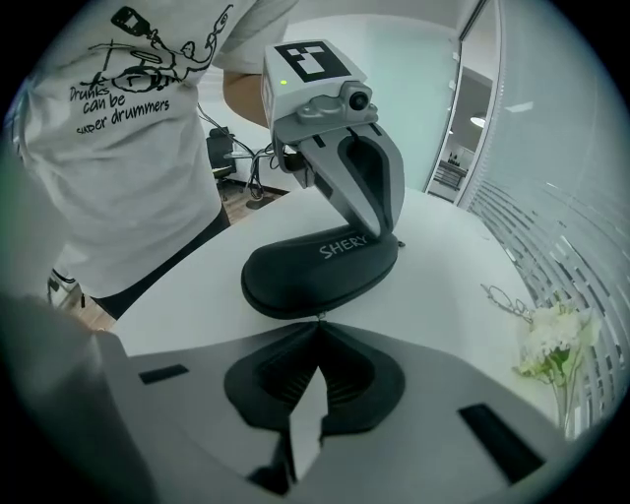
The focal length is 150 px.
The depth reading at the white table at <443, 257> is 22.0cm.
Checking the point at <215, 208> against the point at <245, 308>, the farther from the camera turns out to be the point at <215, 208>.
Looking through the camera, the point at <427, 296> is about 16.1cm away.
